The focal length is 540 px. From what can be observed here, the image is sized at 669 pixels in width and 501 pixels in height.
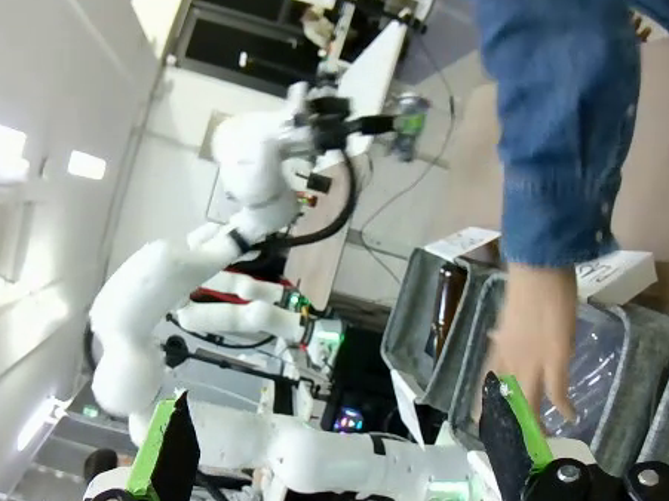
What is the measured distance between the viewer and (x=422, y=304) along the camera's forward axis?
0.854 meters

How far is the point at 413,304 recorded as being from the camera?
86.3 centimetres

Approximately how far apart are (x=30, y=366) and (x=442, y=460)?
382.7 cm

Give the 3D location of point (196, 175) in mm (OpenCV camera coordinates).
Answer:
(-1366, -756, 5244)

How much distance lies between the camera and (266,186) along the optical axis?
83.1 cm

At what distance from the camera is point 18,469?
139.51 inches

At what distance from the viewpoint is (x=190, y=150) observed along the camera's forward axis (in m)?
5.221

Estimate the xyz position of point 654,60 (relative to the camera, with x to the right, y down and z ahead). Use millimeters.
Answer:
(345, -207, 486)

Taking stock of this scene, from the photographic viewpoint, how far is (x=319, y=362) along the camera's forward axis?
6.170ft

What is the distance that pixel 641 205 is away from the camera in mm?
489

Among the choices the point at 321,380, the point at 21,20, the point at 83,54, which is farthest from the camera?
the point at 83,54

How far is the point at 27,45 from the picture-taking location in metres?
2.788

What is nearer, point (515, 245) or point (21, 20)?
point (515, 245)

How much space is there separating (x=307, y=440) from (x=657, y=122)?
0.696 metres

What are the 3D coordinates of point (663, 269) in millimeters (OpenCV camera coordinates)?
(312, 14, 446)

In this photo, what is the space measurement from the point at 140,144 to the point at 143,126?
0.185m

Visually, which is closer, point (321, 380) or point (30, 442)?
point (321, 380)

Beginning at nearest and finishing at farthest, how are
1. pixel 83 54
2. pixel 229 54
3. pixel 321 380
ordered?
pixel 321 380
pixel 83 54
pixel 229 54

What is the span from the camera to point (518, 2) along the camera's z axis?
1.091 feet

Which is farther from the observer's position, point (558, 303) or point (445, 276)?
point (445, 276)

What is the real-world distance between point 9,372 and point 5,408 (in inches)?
10.44

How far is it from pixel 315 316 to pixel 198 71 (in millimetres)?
4044

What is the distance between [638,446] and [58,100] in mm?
3959
